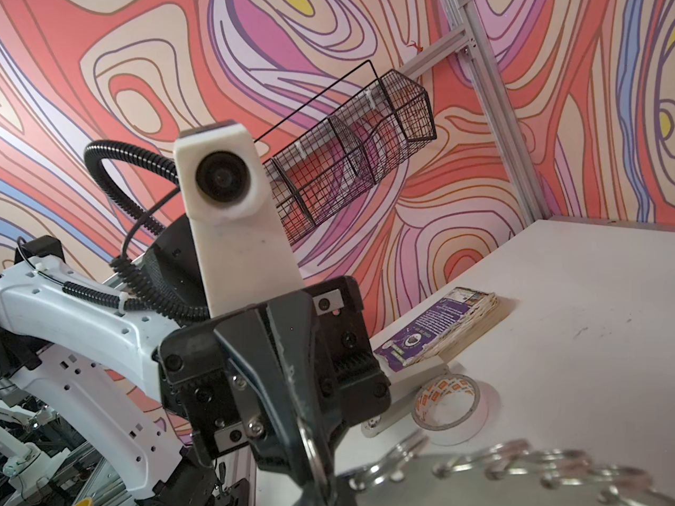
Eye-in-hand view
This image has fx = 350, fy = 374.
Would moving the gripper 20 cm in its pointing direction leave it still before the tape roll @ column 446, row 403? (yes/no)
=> yes
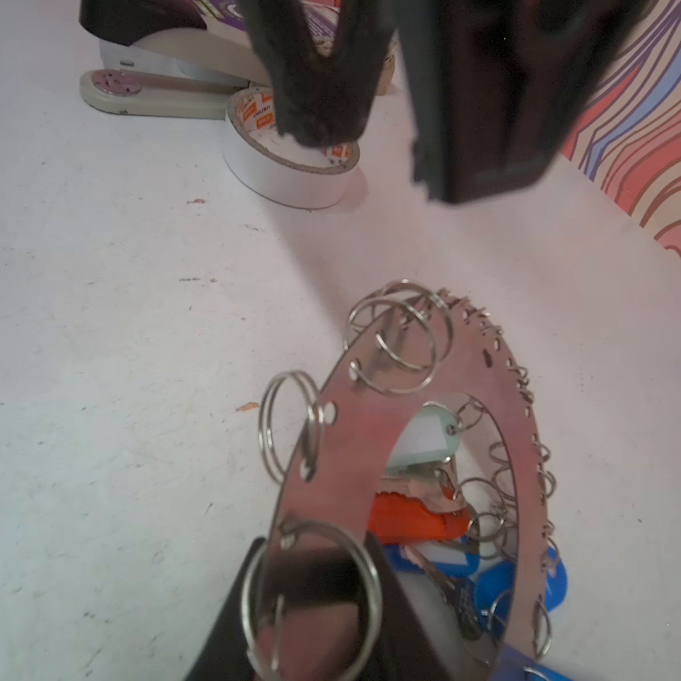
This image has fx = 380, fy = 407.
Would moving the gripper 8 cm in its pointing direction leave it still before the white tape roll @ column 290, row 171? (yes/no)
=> yes
